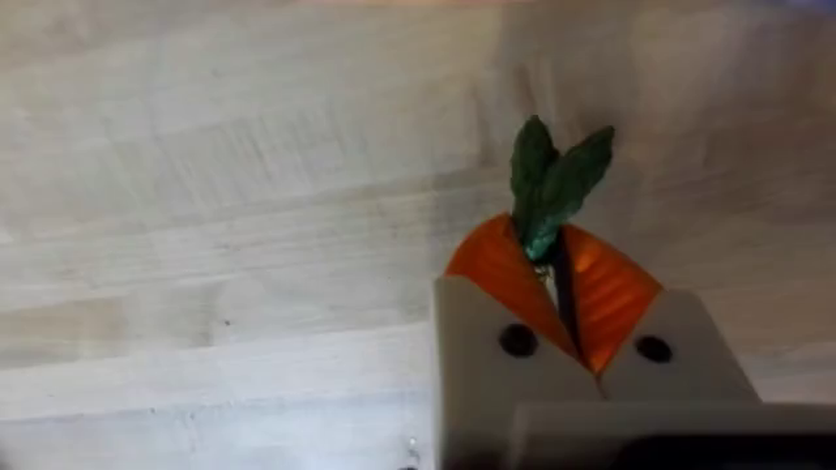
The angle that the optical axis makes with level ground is 69°.
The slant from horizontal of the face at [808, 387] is 0°.
